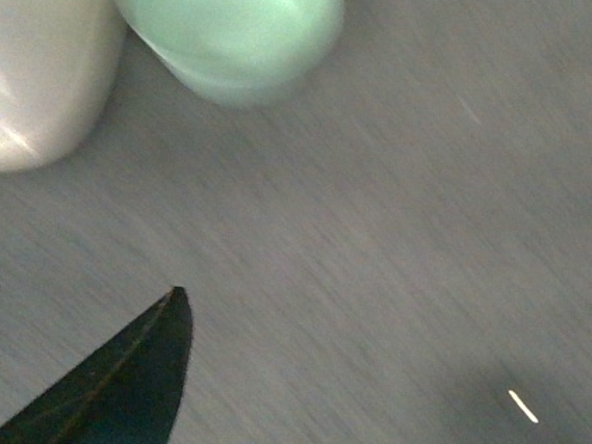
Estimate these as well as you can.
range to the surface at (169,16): 0.334 meters
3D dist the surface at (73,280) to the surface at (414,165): 0.199 meters
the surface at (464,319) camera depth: 0.309 meters
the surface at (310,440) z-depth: 0.284 meters
